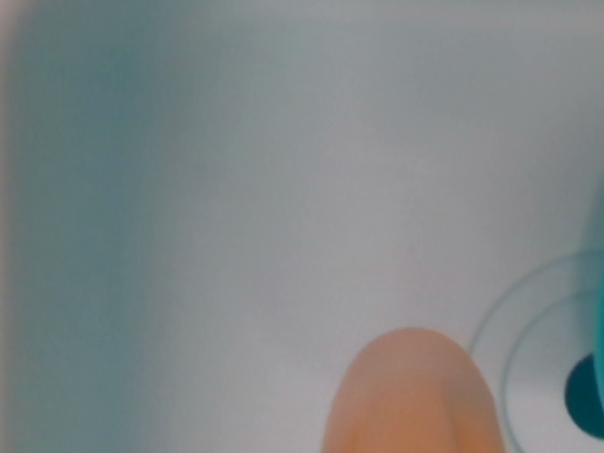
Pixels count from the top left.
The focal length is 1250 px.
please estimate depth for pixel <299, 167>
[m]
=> 0.240 meters.
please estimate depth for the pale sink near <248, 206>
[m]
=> 0.242 meters.
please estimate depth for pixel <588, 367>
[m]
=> 0.242 meters.
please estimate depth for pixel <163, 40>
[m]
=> 0.227 meters.
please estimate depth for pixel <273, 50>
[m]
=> 0.236 meters.
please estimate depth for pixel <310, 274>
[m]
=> 0.244 meters.
